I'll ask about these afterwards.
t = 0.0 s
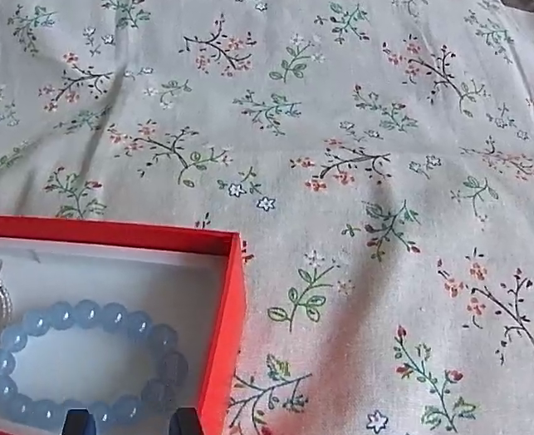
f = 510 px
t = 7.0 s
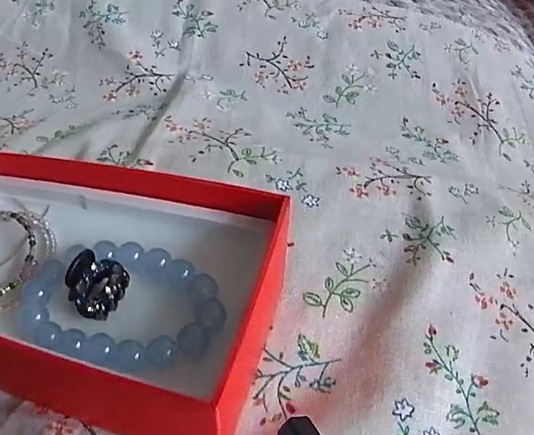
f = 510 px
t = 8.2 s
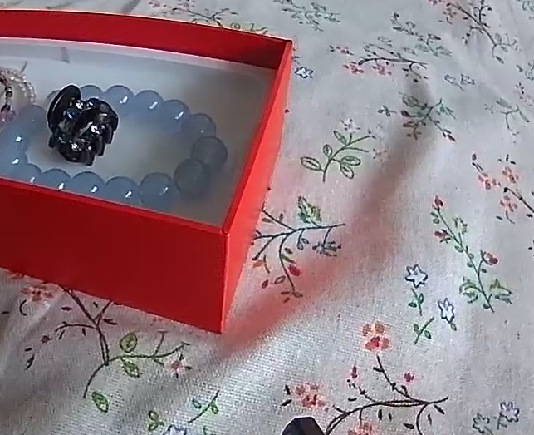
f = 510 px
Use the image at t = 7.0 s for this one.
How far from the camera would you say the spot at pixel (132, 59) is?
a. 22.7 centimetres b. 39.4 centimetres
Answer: b. 39.4 centimetres
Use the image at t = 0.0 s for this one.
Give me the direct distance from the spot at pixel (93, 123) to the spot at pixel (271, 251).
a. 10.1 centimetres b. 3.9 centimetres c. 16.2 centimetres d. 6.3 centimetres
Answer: c. 16.2 centimetres
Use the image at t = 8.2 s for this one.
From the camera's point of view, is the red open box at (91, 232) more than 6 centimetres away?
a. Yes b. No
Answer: a. Yes
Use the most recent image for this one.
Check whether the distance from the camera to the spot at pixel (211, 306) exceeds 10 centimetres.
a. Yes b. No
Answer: a. Yes
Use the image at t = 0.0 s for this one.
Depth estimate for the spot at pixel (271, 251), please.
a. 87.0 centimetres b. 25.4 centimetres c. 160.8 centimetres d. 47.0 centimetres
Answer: b. 25.4 centimetres
